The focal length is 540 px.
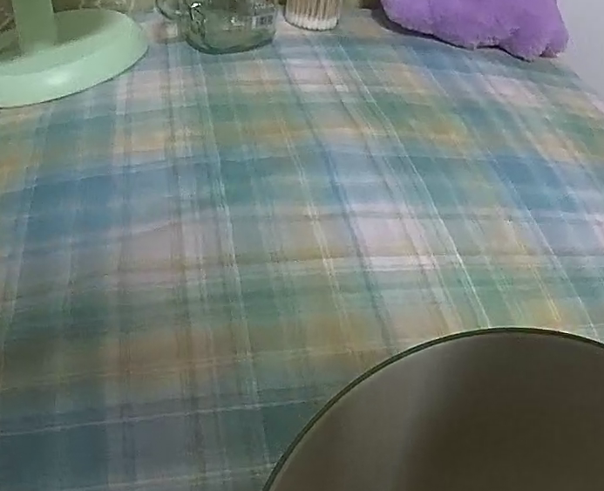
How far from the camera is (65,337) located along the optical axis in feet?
0.786

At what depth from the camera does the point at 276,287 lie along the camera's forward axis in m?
0.273

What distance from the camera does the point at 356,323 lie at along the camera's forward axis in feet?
0.863

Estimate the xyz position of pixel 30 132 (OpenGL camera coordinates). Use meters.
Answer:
(-0.196, 0.096, -0.360)

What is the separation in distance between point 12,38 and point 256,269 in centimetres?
36.4

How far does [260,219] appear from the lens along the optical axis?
1.006 ft

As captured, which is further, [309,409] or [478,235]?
[478,235]

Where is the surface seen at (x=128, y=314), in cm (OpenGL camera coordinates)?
(-8.5, -3.1, -25.2)

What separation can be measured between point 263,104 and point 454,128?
0.146 m

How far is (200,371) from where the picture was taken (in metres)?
0.234

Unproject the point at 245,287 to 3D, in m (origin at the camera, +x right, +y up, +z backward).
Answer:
(-0.029, -0.021, -0.271)

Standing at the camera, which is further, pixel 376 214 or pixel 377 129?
pixel 377 129

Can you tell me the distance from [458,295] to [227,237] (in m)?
0.130

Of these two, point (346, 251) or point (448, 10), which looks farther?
point (448, 10)

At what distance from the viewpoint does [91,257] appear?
0.276m

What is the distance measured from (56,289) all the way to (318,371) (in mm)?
142

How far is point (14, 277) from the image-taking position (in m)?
0.263

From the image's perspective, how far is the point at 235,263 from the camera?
281mm

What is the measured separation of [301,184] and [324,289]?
84 millimetres

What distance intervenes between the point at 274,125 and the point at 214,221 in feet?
0.357

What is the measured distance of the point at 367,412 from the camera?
0.115 metres

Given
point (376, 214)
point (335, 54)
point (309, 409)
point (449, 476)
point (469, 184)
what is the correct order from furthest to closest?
point (335, 54)
point (469, 184)
point (376, 214)
point (309, 409)
point (449, 476)

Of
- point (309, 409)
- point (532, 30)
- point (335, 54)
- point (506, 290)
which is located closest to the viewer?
point (309, 409)
